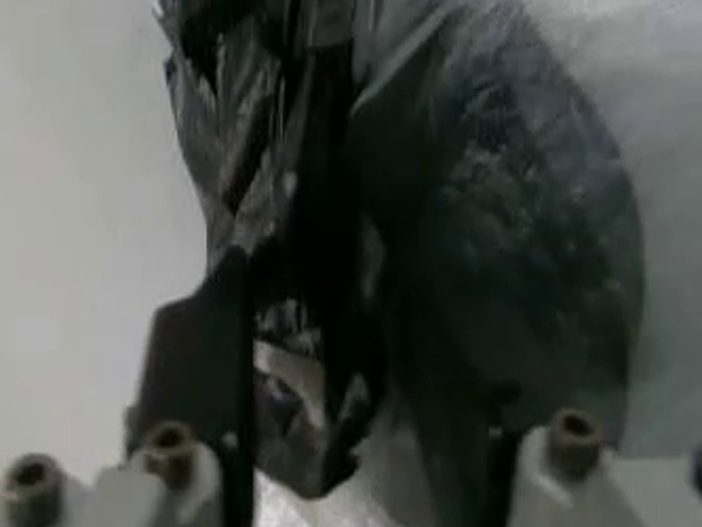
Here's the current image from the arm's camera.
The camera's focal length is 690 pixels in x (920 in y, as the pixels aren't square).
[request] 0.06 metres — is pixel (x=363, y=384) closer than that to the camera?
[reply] no
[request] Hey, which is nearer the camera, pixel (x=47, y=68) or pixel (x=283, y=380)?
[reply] pixel (x=283, y=380)
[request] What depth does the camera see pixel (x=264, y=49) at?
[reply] 0.136 metres
